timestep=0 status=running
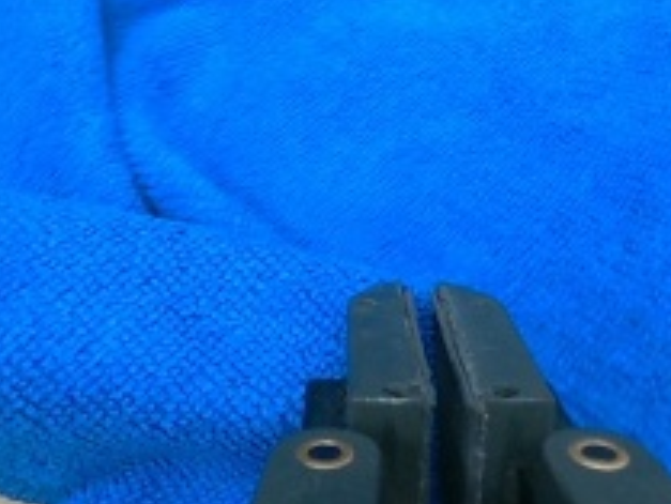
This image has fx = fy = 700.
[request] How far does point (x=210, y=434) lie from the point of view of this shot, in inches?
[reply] 3.7 inches
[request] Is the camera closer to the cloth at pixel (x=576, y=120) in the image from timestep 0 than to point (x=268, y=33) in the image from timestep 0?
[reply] yes
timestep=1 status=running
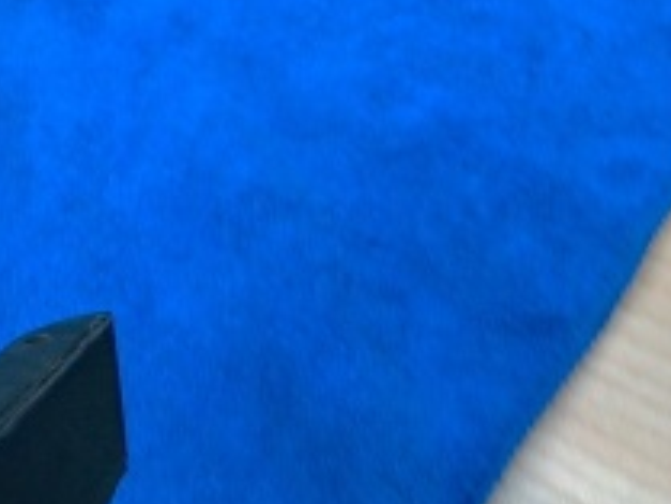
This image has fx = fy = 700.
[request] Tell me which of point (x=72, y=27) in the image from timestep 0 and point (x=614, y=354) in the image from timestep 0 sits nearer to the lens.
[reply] point (x=614, y=354) in the image from timestep 0
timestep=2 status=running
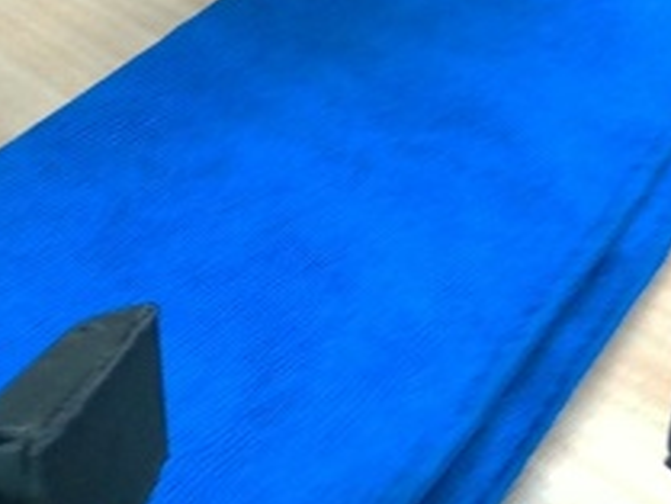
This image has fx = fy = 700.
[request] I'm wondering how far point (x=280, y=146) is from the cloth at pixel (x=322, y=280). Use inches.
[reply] 1.9 inches
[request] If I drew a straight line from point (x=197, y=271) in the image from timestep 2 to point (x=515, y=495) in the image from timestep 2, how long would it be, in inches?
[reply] 3.5 inches
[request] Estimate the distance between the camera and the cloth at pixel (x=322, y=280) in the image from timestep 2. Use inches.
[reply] 6.3 inches
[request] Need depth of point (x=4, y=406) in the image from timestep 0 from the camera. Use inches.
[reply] 3.5 inches
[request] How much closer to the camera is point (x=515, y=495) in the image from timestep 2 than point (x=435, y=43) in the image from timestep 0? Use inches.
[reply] 1.3 inches
